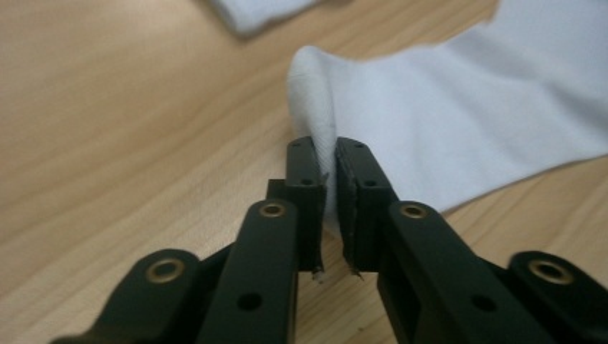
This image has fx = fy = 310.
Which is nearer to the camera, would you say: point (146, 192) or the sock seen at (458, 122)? Point (146, 192) is closer to the camera.
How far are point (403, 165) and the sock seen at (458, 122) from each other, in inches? approx 1.7 inches
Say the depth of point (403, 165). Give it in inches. It's 5.2 inches away.
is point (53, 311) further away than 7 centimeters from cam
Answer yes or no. yes
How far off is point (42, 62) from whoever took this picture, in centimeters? Somewhere near 14.9 centimeters.
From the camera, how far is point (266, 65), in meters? That's 0.158 meters.
